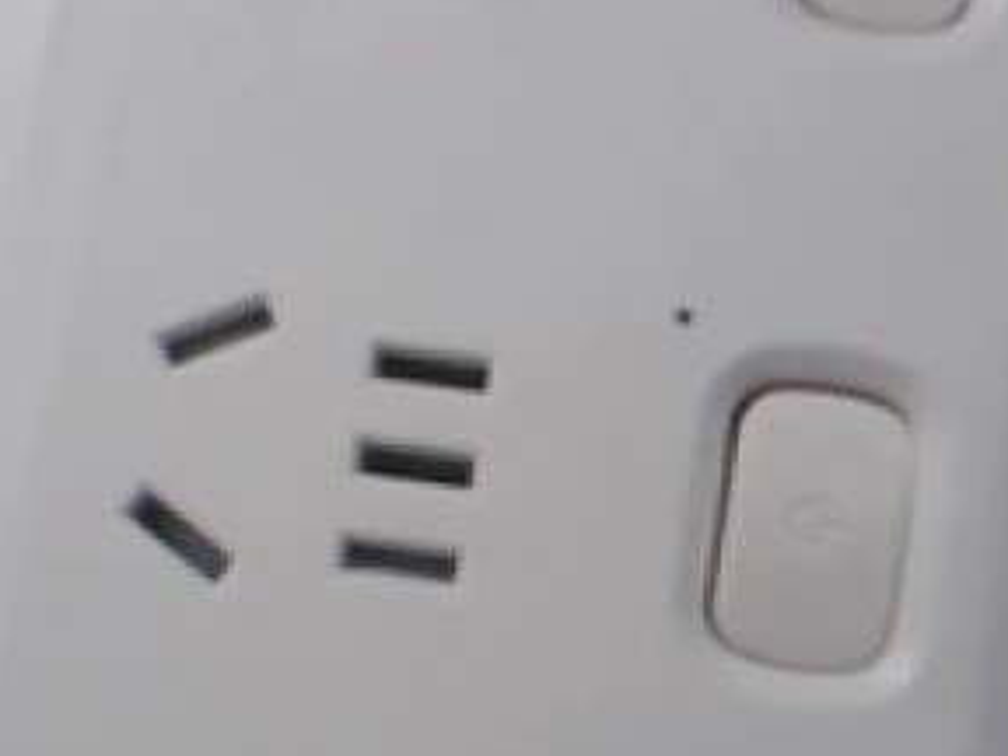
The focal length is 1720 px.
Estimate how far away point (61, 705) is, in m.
0.105
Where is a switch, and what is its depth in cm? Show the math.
Location: (813, 516)
Edge pixels: (793, 665), (833, 395)
Apparent size = sqrt((833 - 793)^2 + (665 - 395)^2) = 273 px
True size: about 1.7 cm
Depth = focal length * true size / apparent size = 1720 * 1.7 / 273 = 10.7 cm
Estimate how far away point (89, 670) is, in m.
0.106
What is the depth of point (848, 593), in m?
0.104
